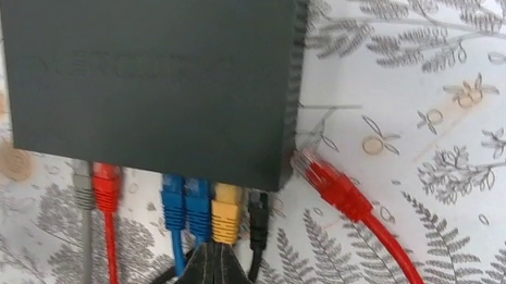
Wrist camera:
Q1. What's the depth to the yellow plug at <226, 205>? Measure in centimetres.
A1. About 21.1 cm

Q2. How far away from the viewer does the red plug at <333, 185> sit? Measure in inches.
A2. About 7.7 in

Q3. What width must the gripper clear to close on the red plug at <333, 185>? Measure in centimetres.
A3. About 1.3 cm

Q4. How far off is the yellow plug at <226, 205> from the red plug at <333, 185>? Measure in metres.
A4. About 0.052 m

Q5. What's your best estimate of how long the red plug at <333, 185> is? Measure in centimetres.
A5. About 4.2 cm

